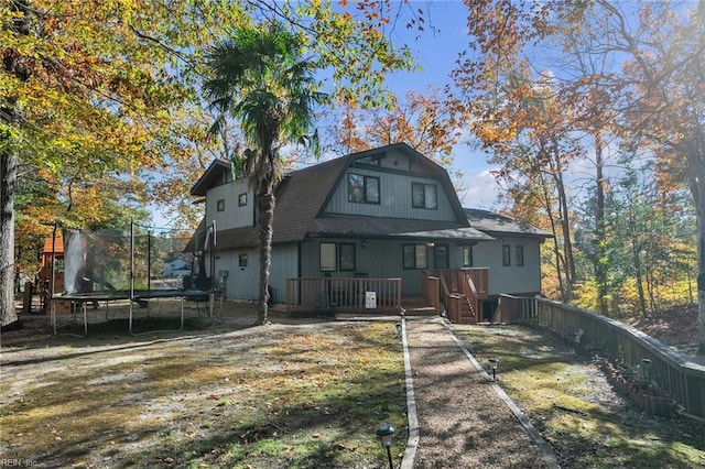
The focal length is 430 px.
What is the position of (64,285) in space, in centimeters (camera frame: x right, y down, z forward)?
(-686, 122, 1024)

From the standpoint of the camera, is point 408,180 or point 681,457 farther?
point 408,180

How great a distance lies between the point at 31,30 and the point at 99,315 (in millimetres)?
8693

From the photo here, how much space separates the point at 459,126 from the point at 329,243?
7.35 m

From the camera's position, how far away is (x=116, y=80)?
8.79 meters

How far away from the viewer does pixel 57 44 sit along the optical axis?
757 centimetres

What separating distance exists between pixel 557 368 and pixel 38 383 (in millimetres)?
8340

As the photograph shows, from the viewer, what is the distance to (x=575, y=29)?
10227mm

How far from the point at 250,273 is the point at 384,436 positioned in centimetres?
1580

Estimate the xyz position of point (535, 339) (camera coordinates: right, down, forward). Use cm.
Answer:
(465, 267, 1089)

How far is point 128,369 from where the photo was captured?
6.90 m

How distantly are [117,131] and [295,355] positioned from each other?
6.17 meters

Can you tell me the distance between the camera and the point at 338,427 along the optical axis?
4.48 metres

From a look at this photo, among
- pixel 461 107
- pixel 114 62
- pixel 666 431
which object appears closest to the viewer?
pixel 666 431

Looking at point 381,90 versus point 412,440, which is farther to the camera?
point 381,90

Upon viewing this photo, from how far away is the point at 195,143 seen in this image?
1013 centimetres

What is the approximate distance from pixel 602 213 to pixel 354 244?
15191mm

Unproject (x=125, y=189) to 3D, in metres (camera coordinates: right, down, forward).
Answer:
(-12.84, -2.52, 24.27)

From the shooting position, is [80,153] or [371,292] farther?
[371,292]

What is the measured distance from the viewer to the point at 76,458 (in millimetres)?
3734

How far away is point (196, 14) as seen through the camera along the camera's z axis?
756 cm

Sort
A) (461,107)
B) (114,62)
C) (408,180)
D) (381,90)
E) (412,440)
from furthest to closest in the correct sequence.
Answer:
(408,180), (461,107), (114,62), (381,90), (412,440)

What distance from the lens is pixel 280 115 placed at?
447 inches
